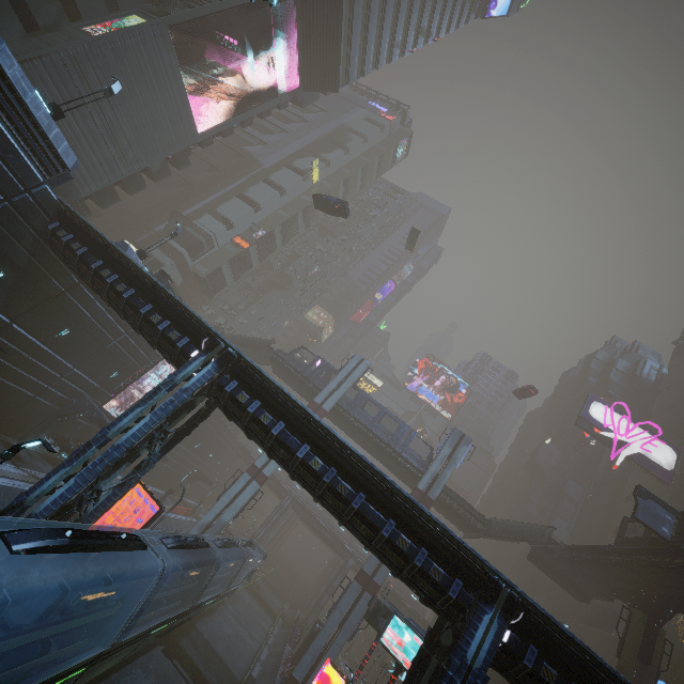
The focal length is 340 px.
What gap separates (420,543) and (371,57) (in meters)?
51.4

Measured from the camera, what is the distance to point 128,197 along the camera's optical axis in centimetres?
5697

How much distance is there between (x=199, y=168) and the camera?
63.0 meters

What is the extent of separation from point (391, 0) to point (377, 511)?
52.5m

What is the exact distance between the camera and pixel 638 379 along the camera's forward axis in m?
75.4

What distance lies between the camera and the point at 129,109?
27.9m

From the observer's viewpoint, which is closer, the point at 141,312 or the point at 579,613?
the point at 141,312

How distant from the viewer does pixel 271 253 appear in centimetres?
6425

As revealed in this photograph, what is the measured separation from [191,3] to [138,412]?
112ft

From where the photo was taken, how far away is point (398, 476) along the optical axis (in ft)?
131

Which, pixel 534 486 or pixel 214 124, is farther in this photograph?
pixel 534 486

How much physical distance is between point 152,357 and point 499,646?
30736mm

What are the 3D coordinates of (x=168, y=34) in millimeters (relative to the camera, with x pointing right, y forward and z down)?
(-13695, 26969, -24230)

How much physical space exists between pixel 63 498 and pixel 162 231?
51.1 metres

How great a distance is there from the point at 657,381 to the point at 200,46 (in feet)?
342

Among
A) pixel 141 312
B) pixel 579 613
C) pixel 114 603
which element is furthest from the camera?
pixel 579 613

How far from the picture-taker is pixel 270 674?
28.8 metres

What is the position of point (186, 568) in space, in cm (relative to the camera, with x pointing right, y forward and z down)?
(-772, 1697, 1122)

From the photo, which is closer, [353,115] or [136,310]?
[136,310]

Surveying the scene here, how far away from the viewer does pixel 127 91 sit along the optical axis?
27.1 m

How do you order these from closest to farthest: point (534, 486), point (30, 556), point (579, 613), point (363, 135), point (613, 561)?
point (30, 556)
point (613, 561)
point (579, 613)
point (363, 135)
point (534, 486)

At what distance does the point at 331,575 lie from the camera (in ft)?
213

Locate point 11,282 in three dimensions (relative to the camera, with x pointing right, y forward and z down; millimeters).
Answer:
(-18180, 18797, -3260)
